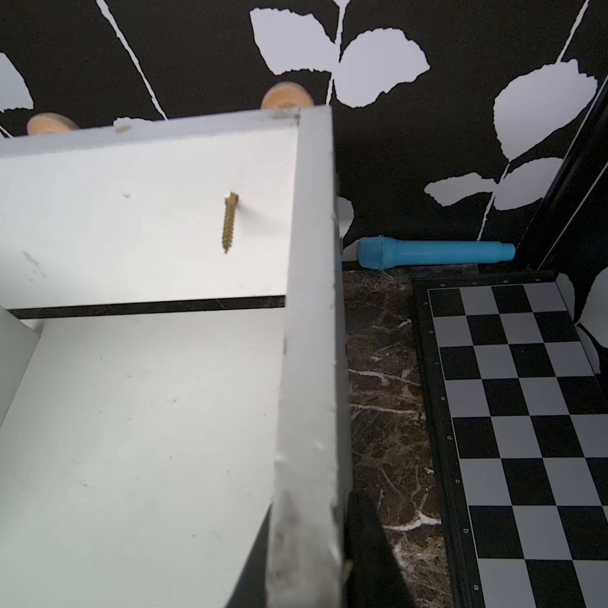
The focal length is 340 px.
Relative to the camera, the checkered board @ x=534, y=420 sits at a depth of 35.5 centimeters.
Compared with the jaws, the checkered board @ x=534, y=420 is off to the right.
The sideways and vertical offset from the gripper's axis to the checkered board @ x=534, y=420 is 22.2 centimeters right and 16.6 centimeters down.
